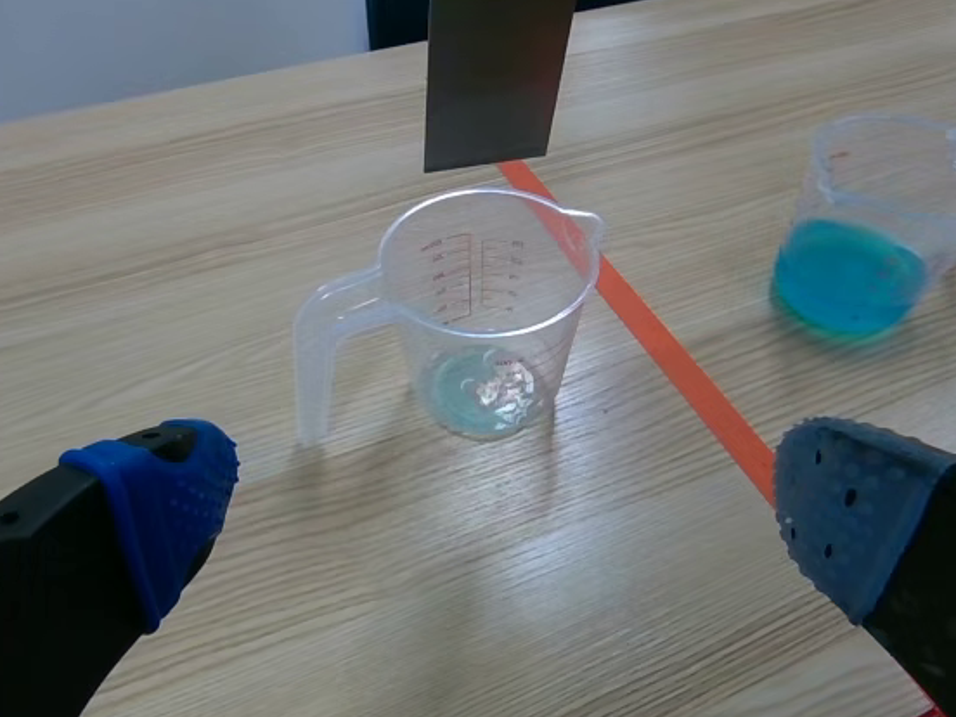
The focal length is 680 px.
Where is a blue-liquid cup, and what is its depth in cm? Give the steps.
Pixel: (873, 226)
Opposite edges: (877, 334), (898, 119)
Span in the image = sqrt((898 - 877)^2 + (334 - 119)^2) = 216 px
True span: about 11.4 cm
Depth = focal length * true span / span in the image = 680 * 11.4 / 216 = 35.9 cm
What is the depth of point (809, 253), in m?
0.364
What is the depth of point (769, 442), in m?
0.341
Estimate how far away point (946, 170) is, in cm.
35.6
